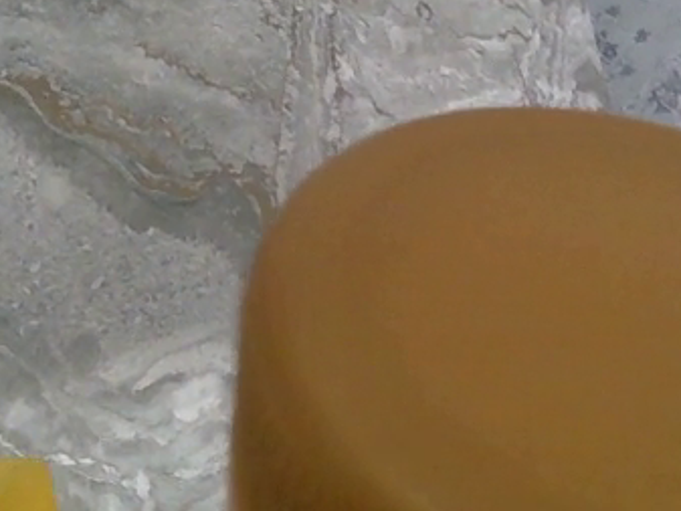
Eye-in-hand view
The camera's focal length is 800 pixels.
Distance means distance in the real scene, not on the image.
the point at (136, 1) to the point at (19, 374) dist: 15 cm
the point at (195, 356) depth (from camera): 30 cm
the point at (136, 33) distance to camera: 30 cm
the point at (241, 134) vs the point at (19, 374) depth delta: 8 cm
